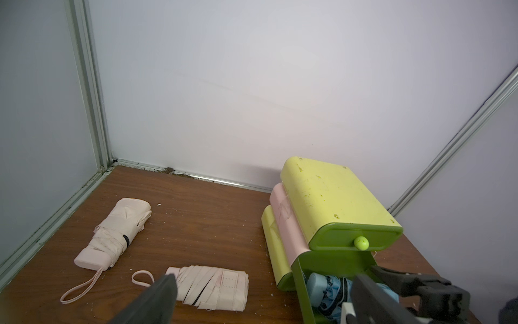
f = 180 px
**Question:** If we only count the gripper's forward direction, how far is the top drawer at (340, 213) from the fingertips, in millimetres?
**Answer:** 188 millimetres.

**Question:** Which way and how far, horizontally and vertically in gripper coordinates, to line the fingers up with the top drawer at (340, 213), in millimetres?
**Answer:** Right by 140 millimetres, then down by 105 millimetres.

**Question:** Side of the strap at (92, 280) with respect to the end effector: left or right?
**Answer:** Left.

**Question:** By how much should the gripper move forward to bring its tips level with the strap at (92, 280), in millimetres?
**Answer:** 141 millimetres.

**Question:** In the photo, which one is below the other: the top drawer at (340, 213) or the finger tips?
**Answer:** The finger tips.

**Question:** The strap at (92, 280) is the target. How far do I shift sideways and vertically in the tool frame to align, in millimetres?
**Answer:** Left by 288 millimetres, then down by 204 millimetres.

